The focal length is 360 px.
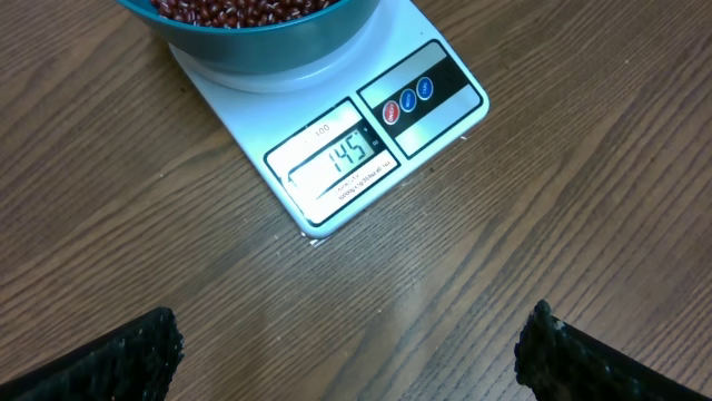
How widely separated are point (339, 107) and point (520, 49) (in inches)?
5.83

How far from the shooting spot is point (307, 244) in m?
0.231

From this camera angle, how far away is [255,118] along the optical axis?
22.6 centimetres

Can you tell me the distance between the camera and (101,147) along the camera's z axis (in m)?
0.240

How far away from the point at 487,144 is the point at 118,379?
0.238 m

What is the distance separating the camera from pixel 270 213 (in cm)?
23.4

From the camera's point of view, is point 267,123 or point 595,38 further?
point 595,38

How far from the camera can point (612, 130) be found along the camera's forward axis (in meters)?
0.256

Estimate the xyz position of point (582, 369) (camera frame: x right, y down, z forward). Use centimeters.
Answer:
(4.7, 3.5, 7.4)

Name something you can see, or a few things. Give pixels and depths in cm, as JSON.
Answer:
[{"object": "display", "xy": [339, 159], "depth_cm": 22.6}]

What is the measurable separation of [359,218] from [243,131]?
3.60 inches

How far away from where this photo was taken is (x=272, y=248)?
0.229 meters

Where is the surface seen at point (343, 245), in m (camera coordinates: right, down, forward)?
(-0.009, 0.028, 0.231)

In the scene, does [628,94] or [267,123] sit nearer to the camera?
[267,123]

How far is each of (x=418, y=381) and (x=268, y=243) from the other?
0.408 feet

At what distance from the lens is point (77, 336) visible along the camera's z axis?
21.4cm

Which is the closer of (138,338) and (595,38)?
(138,338)

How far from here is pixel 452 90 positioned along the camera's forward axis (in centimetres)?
23.9
